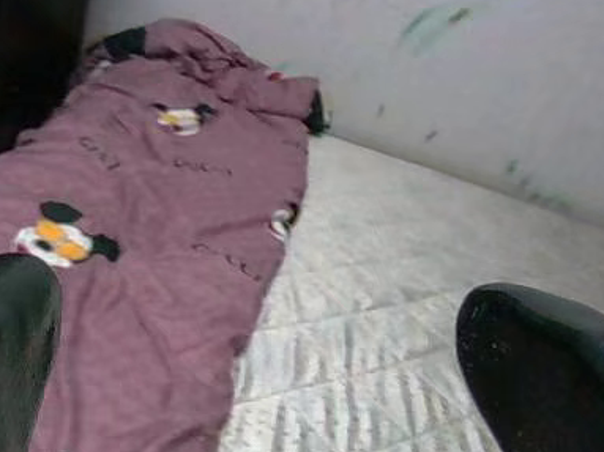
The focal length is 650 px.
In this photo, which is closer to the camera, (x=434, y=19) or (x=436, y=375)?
(x=436, y=375)

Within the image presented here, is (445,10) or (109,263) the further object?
(445,10)

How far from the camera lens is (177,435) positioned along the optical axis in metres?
0.523

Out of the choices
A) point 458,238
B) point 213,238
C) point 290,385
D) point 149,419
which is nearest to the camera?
point 149,419

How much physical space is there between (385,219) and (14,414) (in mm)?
1066

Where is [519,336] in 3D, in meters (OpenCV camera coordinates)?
(0.029, 0.015, 0.089)

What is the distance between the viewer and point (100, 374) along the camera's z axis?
56.9 cm

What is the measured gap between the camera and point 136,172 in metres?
0.925

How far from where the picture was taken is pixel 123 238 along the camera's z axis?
0.773m

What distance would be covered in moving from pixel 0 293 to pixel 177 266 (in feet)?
2.211

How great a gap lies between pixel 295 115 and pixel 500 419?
122.6 cm

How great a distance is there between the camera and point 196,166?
0.999m

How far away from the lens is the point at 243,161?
1.061 m

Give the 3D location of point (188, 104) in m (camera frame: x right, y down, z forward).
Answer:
(-0.211, -0.224, 1.176)

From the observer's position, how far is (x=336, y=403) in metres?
0.677

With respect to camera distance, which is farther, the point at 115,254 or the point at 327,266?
the point at 327,266

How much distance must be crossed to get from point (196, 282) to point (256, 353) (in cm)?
10.8

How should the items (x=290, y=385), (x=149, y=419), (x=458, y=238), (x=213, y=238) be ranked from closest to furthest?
1. (x=149, y=419)
2. (x=290, y=385)
3. (x=213, y=238)
4. (x=458, y=238)

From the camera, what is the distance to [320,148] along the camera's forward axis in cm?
132.9

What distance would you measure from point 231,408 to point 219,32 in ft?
3.208

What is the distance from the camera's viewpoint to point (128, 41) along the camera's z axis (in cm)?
131.6

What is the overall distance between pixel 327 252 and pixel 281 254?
9.6cm

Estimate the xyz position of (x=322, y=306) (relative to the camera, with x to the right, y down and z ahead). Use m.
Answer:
(0.025, 0.104, 0.831)
